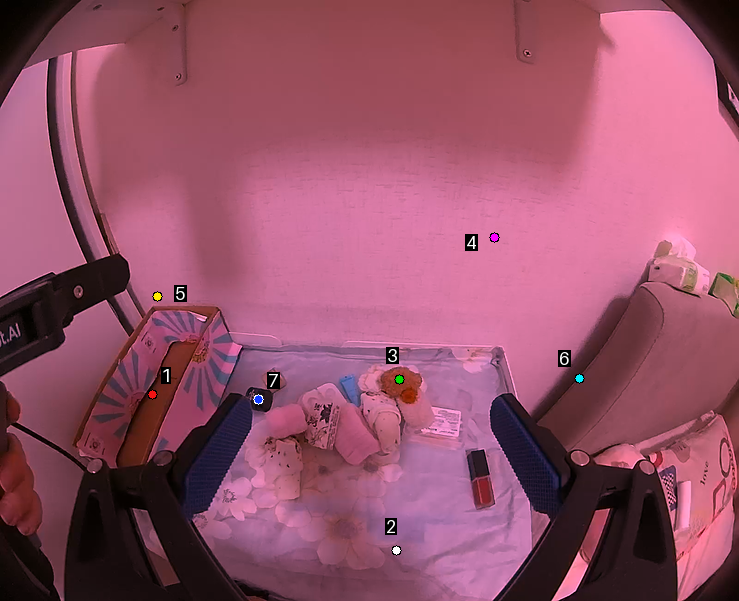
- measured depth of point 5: 38.7 cm
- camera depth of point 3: 37.0 cm
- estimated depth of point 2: 22.5 cm
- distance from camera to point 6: 42.1 cm
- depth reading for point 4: 29.0 cm
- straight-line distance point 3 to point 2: 22.3 cm
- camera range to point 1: 34.9 cm
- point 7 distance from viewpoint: 35.8 cm
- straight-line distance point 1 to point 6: 75.7 cm
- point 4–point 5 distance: 51.6 cm
